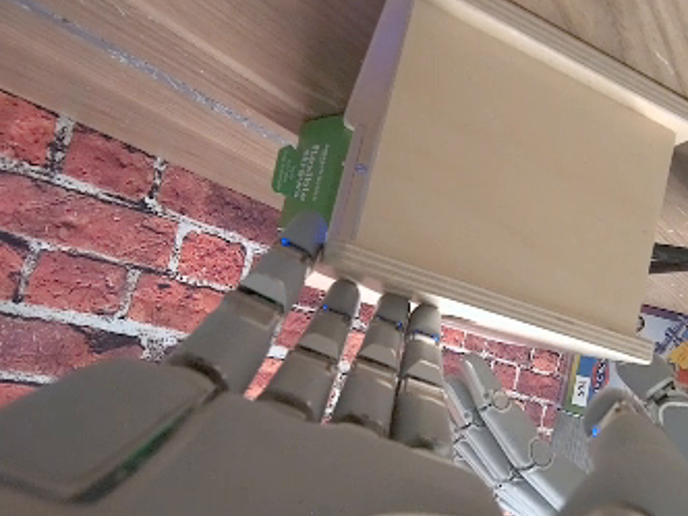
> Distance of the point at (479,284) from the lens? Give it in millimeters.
155
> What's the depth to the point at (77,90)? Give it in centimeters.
46.3
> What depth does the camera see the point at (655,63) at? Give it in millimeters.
172
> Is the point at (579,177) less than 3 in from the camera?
no
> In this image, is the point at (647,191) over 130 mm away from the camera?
yes
